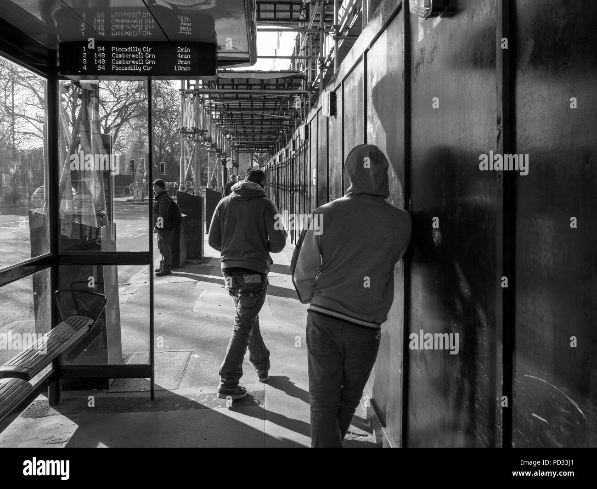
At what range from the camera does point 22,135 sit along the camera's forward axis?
173 inches

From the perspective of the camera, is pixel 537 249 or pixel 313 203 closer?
pixel 537 249

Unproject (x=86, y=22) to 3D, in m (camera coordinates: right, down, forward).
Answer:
(-1.61, -1.69, 4.10)

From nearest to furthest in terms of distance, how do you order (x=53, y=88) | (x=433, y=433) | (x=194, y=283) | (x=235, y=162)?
(x=433, y=433) < (x=53, y=88) < (x=194, y=283) < (x=235, y=162)

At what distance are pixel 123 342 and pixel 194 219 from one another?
7.80 metres

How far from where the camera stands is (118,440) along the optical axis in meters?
4.04

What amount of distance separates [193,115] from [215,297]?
31.4 feet

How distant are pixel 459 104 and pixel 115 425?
3.56m

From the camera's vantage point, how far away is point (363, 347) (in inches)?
118

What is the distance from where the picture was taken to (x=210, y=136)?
21.1 metres

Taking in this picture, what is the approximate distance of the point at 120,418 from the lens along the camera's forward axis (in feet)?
14.6

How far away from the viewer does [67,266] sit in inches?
197

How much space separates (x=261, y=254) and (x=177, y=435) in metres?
1.66

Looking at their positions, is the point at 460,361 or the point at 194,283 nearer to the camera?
the point at 460,361

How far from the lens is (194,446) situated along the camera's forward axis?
3930mm

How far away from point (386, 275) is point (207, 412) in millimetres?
2330

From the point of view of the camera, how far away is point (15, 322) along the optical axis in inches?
206

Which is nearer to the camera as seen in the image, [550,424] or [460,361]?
[550,424]

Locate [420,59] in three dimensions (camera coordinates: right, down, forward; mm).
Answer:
(677, -1030, 2996)

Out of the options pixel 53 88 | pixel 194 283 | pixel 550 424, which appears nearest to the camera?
pixel 550 424

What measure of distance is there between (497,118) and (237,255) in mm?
3166

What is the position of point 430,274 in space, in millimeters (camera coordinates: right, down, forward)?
(698, 158, 2854)

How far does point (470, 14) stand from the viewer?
2.27 m
